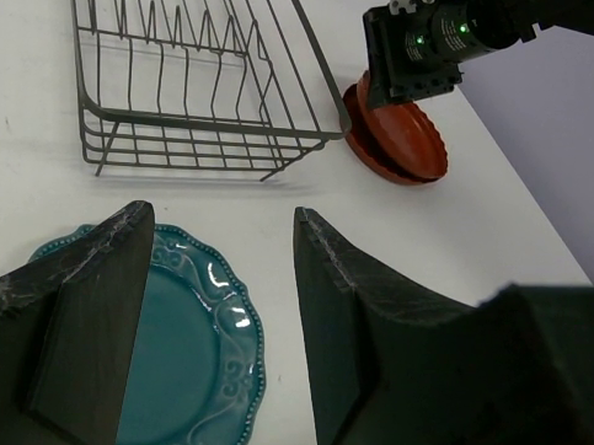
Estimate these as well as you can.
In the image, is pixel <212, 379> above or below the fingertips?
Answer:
In the image, pixel <212, 379> is below the fingertips.
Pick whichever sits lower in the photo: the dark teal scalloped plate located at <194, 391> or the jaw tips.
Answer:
The dark teal scalloped plate located at <194, 391> is lower in the photo.
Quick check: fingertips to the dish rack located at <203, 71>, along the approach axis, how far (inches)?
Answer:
14.4 in from the fingertips.
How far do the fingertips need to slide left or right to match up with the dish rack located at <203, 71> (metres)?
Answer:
0.040 m left, more or less.
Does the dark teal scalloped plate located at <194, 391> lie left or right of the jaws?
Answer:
Confirmed: left.
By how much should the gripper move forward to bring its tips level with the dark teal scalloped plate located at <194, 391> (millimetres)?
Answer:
The dark teal scalloped plate located at <194, 391>: 15 mm.
